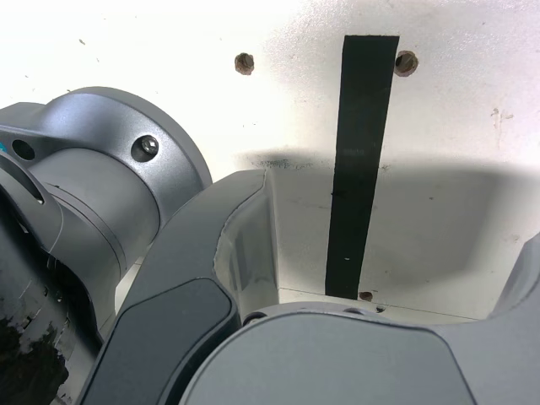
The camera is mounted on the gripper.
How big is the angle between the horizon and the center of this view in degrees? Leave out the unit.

53

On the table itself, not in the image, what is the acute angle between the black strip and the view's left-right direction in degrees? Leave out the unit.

87

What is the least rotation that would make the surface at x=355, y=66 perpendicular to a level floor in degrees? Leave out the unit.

90

